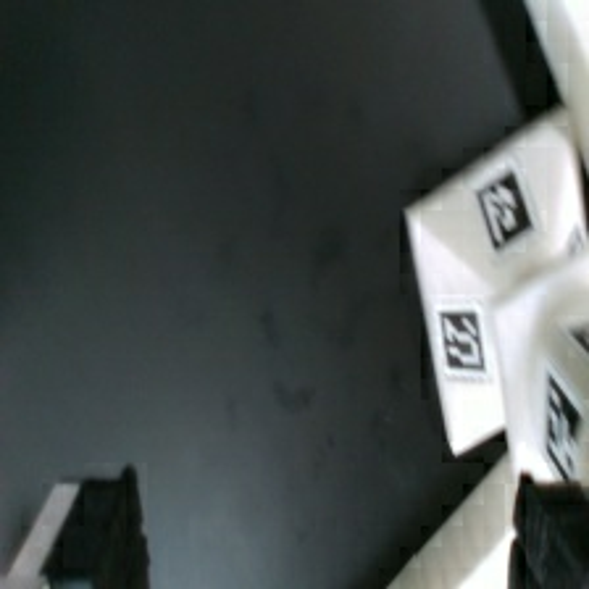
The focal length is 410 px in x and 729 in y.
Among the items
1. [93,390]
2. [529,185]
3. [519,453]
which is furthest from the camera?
[93,390]

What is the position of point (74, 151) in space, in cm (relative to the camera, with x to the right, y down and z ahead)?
(-11.8, -4.1, 22.0)

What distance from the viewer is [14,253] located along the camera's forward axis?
9.04 inches

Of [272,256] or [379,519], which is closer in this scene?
[272,256]

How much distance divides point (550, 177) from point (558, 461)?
0.297ft

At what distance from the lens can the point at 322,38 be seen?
0.695ft

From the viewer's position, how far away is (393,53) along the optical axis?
214mm

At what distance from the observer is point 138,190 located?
224mm

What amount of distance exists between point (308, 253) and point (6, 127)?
163 millimetres

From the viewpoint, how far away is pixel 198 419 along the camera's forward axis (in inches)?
9.86

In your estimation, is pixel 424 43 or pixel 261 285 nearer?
pixel 424 43

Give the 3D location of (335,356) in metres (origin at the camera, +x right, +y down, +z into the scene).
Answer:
(0.022, 0.022, 0.244)

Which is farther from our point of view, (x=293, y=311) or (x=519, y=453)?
(x=293, y=311)

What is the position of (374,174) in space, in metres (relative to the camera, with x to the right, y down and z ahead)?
(0.041, -0.035, 0.225)

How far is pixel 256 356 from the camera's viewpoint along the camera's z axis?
9.59 inches

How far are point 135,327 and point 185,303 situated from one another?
30 millimetres

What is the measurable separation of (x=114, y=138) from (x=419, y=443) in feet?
0.657

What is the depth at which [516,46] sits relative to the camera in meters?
0.214

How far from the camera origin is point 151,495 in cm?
26.0

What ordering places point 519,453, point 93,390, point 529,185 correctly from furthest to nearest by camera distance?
point 93,390 > point 529,185 > point 519,453

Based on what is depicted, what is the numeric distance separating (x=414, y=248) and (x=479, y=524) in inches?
3.97

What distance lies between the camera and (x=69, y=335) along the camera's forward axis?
0.785 ft

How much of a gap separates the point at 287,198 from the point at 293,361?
55 millimetres
